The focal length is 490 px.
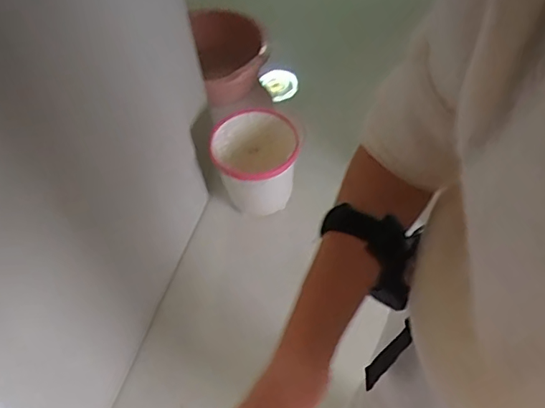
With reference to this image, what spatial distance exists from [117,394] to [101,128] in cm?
77.7

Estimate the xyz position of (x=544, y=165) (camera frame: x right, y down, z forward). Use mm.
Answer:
(117, -17, 212)

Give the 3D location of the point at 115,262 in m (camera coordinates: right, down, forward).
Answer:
(-0.426, 0.158, 1.343)

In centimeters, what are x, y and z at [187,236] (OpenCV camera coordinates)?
(-27.0, 10.5, 157.1)

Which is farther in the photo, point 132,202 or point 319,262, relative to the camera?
point 132,202

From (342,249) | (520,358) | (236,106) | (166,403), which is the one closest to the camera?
(520,358)

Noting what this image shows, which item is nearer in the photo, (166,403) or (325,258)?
(325,258)

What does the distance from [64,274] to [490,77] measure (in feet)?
3.76

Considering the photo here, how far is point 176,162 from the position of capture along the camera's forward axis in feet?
4.60

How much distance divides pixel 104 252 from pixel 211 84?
664mm

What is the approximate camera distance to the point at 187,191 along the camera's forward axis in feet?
4.90

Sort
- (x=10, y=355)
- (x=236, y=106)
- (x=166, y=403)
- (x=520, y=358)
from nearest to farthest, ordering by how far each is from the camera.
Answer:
(x=520, y=358) → (x=10, y=355) → (x=166, y=403) → (x=236, y=106)

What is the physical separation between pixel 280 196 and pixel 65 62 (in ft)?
2.83

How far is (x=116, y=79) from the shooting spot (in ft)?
3.12

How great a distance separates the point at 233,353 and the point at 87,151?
2.803ft

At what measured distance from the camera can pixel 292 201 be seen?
1.52 metres

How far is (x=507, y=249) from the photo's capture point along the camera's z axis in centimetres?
24.0

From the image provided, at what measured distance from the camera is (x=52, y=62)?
70.6 centimetres

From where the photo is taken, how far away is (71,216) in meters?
1.11

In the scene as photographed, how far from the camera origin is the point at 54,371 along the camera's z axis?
1.21m

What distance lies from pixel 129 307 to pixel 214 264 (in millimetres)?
280

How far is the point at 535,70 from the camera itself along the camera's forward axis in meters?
0.22

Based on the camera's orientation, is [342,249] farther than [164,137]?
No
